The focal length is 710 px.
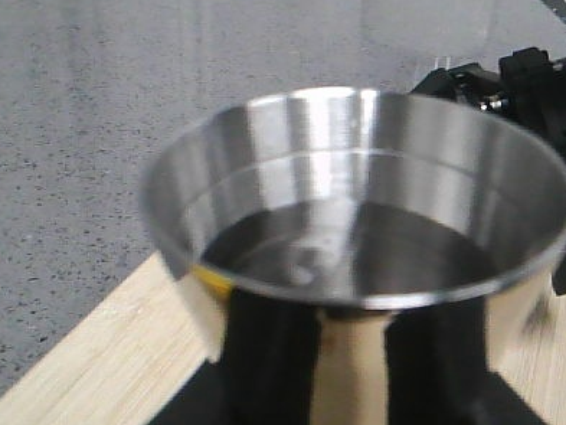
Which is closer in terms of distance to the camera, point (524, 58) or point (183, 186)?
point (183, 186)

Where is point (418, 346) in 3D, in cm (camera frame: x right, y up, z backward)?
(1.2, -1.1, -6.1)

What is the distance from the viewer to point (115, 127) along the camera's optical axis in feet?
1.444

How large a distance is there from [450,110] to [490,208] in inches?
0.54

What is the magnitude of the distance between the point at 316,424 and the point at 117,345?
0.661ft

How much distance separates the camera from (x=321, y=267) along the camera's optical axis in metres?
0.095

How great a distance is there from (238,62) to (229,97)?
0.061 m

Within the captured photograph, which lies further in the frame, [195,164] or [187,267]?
[195,164]

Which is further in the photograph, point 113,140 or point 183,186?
point 113,140

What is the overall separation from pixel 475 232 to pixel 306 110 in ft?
0.090

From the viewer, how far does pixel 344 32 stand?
0.606 meters

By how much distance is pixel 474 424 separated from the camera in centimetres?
7.6

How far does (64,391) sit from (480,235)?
191 mm

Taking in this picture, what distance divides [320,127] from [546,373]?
0.658 feet

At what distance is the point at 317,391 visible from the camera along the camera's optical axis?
0.224ft

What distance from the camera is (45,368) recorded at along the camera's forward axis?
9.99 inches

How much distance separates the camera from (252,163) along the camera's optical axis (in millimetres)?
91

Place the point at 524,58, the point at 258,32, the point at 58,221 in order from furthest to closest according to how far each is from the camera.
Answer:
the point at 258,32 > the point at 58,221 > the point at 524,58

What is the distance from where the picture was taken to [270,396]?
73 mm

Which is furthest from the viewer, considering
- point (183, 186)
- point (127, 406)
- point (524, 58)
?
point (524, 58)

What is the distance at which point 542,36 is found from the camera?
2.045ft

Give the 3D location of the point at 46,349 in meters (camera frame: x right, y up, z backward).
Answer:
(-0.089, -0.052, -0.286)

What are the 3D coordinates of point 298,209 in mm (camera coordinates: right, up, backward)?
(2, 0, -96)
